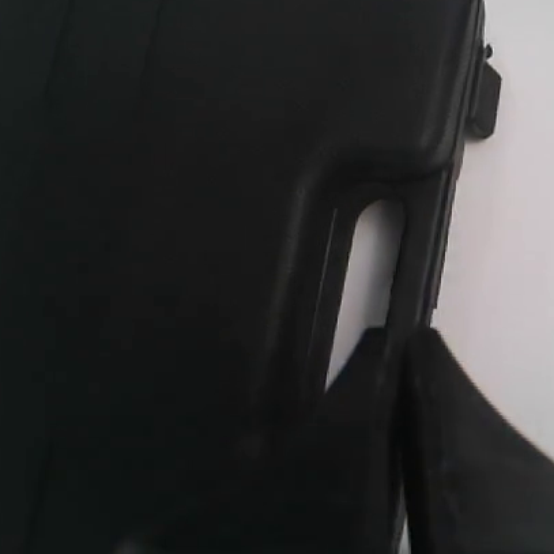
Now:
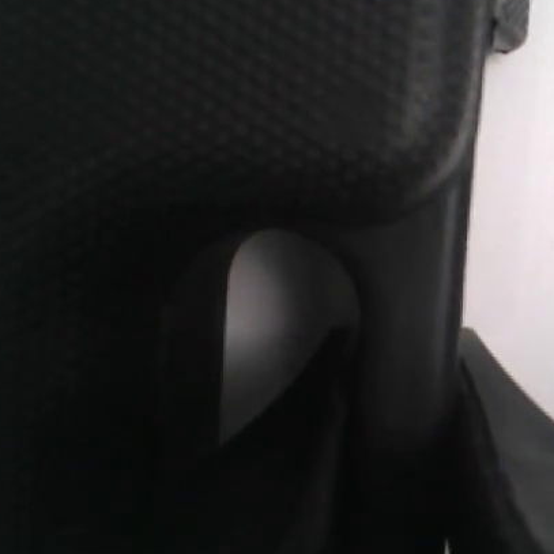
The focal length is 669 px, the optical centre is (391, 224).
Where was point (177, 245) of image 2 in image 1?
[343, 185]
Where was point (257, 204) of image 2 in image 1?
[371, 168]
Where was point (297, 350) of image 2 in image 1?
[384, 266]
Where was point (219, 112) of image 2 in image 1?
[361, 137]
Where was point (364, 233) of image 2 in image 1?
[408, 186]
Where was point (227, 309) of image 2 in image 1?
[354, 246]
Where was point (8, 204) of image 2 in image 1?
[294, 166]
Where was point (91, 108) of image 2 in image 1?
[322, 137]
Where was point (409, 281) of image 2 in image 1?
[424, 203]
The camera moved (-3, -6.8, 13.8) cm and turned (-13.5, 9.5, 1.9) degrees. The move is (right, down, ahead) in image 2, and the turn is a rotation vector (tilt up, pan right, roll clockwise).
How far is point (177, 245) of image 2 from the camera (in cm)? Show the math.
In image 1: (343, 185)
Lens distortion: small
Without the rotation = (343, 185) rotated by (13.5, -9.5, -1.9) degrees = (220, 22)
Disparity in y = 22 − 245 = -223 px
Pixels from centre = 22 − 224 = -202 px
Depth = (focal length × move down − pixels from centre × move ahead) ÷ disparity = (669 × (-6.8) − (-202) × 13.8) ÷ (-223) = (-4549.2 − (-2787.6)) ÷ (-223) = -1761.6 ÷ (-223) = 7.9 cm
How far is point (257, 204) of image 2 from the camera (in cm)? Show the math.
In image 1: (371, 168)
Lens distortion: small
Without the rotation = (371, 168) rotated by (13.5, -9.5, -1.9) degrees = (249, 2)
Disparity in y = 2 − 204 = -202 px
Pixels from centre = 2 − 224 = -222 px
Depth = (focal length × move down − pixels from centre × move ahead) ÷ disparity = (669 × (-6.8) − (-222) × 13.8) ÷ (-202) = (-4549.2 − (-3063.6)) ÷ (-202) = -1485.6 ÷ (-202) = 7.4 cm
